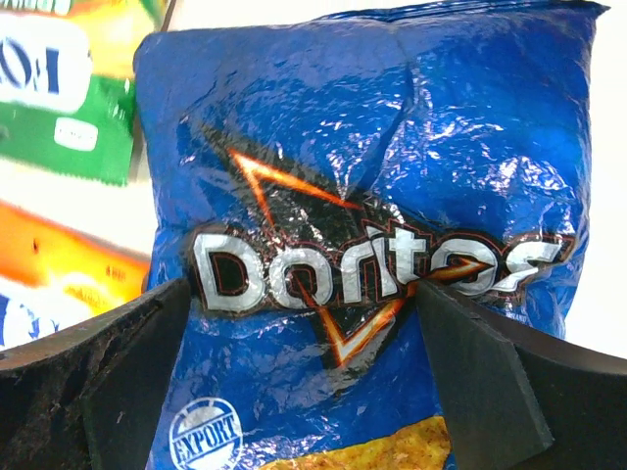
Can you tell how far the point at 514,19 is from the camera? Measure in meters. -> 0.130 meters
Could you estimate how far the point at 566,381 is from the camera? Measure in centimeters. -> 6.7 centimeters
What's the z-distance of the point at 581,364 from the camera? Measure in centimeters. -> 7.3 centimeters
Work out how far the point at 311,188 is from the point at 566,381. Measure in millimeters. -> 89 millimeters
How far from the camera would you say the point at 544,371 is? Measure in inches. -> 2.9 inches
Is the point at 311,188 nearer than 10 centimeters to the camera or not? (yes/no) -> no
